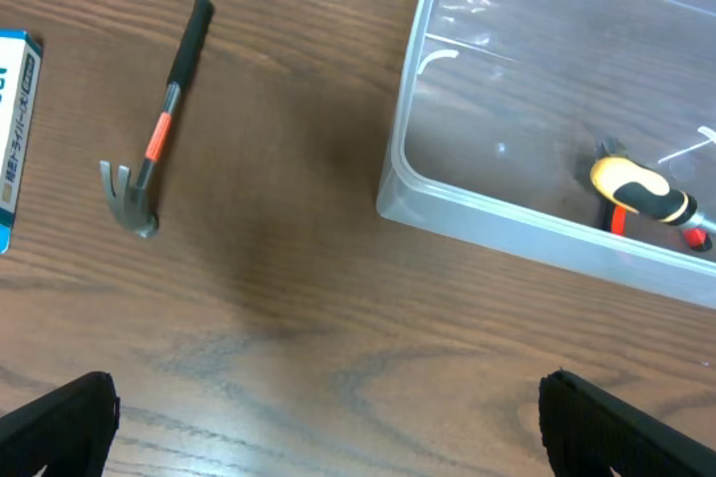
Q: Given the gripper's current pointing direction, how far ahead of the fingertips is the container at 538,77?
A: roughly 30.5 centimetres
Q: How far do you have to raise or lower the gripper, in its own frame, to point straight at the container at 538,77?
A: 3.6 centimetres up
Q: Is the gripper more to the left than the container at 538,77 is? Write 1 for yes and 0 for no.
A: 1
